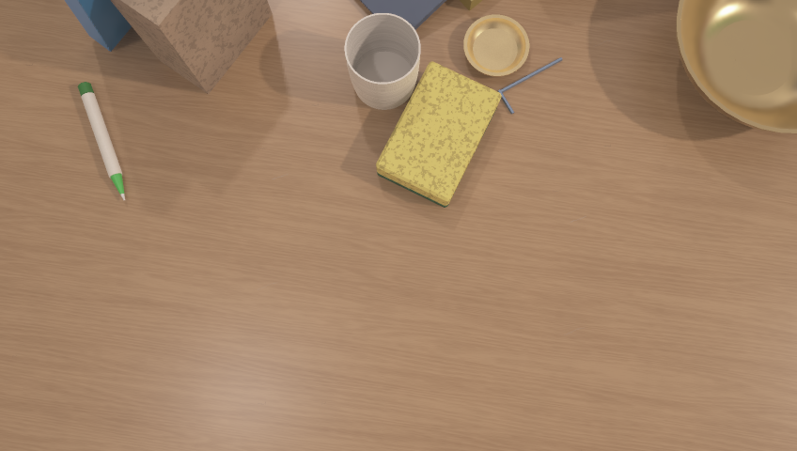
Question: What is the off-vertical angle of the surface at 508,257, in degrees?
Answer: 90

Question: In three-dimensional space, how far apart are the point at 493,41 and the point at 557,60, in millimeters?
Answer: 52

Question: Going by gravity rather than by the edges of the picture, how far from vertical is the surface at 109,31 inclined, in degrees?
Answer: 17

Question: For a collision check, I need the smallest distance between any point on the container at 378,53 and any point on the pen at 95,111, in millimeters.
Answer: 186

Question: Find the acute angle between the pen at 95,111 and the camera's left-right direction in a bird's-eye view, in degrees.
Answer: 67

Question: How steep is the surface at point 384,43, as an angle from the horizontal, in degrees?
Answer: 86

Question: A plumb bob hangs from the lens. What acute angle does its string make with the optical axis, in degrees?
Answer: 10

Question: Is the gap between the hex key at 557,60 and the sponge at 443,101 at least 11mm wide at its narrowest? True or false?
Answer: False.

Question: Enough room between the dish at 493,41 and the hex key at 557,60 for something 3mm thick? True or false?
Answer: True.

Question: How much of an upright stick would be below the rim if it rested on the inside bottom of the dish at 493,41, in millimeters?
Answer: 8

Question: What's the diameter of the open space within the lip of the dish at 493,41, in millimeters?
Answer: 45

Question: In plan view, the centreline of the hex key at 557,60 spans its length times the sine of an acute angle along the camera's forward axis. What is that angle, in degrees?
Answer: 29

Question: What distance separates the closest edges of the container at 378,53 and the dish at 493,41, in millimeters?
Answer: 40

